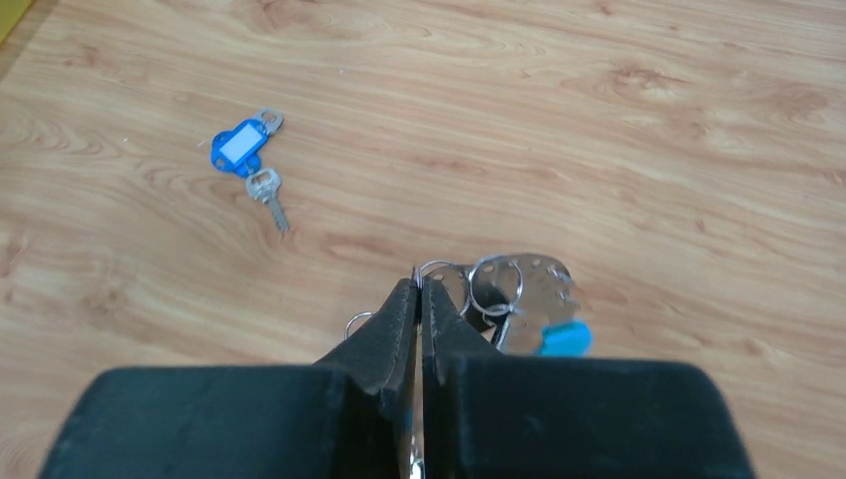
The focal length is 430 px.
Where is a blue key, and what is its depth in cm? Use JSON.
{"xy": [236, 144], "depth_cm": 32.2}
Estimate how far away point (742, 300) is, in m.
0.278
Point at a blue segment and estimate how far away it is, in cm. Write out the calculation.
Position in the image: (568, 338)
Endpoints: (544, 338), (592, 338)
Apparent size = 592 - 544 = 48 px
True size ≈ 3.0 cm
Distance from the camera = focal length × true size / apparent size = 430 × 3.0 / 48 = 26.9 cm
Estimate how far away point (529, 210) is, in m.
0.305
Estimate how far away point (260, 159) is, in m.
0.330
